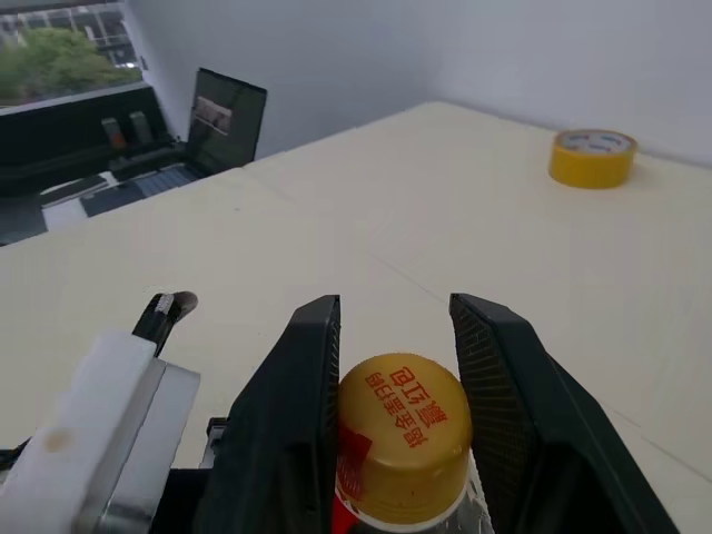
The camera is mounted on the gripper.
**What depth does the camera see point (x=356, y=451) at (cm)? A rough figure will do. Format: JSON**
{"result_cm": 7}

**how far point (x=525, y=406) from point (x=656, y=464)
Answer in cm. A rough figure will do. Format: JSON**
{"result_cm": 24}

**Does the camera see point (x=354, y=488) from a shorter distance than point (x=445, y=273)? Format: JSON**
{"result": true}

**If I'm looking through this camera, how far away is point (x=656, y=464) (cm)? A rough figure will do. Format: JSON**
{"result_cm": 24}

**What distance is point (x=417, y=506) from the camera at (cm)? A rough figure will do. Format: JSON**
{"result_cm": 8}

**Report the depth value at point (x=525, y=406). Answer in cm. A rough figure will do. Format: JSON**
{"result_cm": 6}

